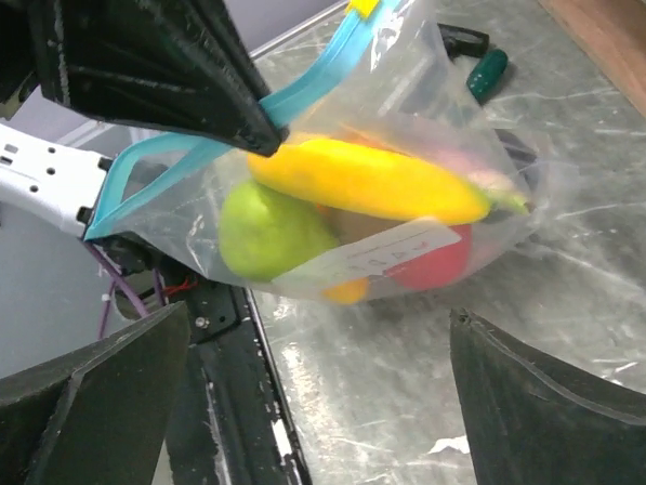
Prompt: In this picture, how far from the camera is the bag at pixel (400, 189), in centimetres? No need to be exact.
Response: 23

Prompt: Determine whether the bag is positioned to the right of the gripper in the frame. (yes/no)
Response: Yes.

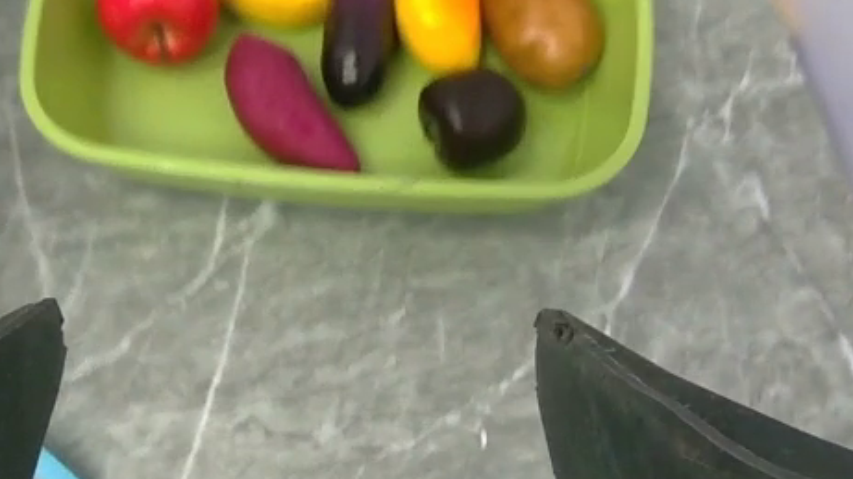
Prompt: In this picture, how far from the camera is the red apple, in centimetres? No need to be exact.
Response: 48

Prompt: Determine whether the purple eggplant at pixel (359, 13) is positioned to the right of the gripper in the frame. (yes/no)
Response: Yes.

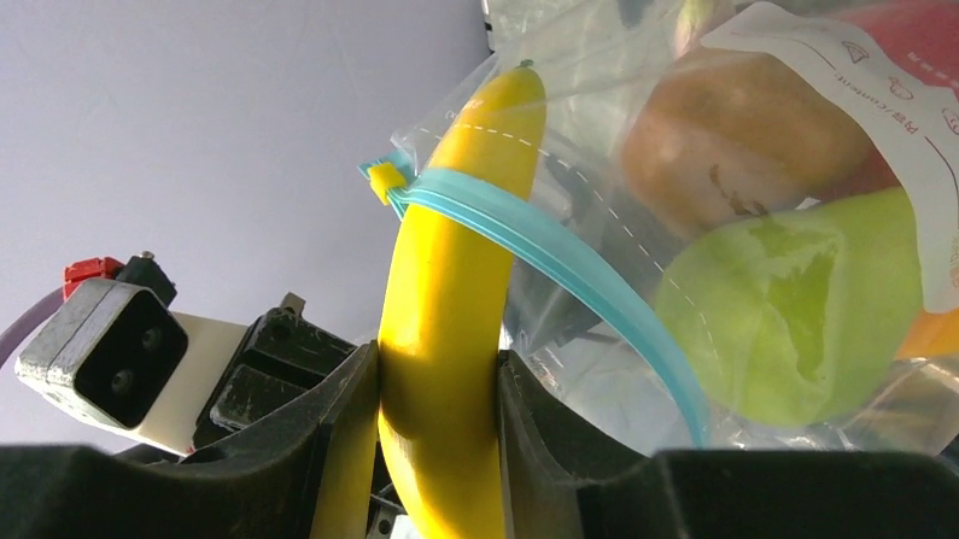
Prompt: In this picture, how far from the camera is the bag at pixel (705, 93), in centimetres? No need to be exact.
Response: 19

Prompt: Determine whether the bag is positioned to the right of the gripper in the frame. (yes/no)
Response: Yes.

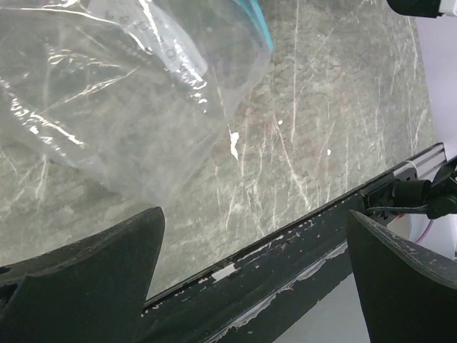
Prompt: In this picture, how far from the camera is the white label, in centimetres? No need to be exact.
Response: 31

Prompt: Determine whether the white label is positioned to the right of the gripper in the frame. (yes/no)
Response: No.

